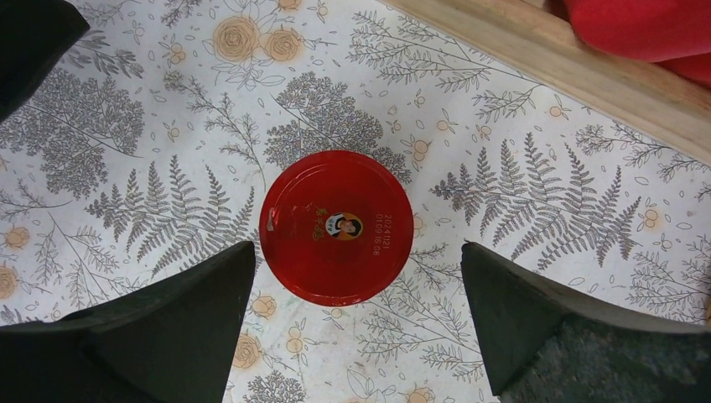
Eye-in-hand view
Input: Would you say the red lid at <336, 230> is wider than 3 cm?
Output: Yes
